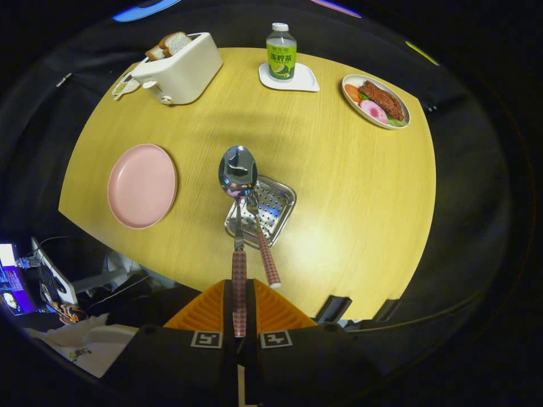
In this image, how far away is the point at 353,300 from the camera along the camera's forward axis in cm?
32.3

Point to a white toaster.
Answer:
(178, 70)

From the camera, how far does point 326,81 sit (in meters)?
0.38

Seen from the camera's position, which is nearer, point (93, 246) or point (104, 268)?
point (93, 246)

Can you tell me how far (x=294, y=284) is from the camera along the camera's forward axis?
328 millimetres

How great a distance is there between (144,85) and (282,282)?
1.805 feet

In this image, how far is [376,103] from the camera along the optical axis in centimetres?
34.6

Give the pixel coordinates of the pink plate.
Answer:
(142,186)

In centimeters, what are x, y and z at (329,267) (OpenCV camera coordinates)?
(11.7, 13.9, 33.2)

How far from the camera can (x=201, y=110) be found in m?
0.37

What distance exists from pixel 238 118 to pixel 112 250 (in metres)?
1.68

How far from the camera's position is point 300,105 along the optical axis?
14.50 inches

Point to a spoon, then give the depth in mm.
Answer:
(237, 169), 174 mm

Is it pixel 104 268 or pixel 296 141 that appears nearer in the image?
pixel 296 141

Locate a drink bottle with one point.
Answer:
(281,54)

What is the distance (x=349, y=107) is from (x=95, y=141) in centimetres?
75.1

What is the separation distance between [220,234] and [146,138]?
1.092ft

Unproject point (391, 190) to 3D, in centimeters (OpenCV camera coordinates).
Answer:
(27.0, -3.6, 35.1)

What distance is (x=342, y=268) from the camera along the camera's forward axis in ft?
1.09

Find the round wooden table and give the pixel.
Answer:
(356, 186)

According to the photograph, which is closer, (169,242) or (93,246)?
(169,242)

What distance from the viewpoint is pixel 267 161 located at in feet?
1.17

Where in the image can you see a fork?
(262, 242)
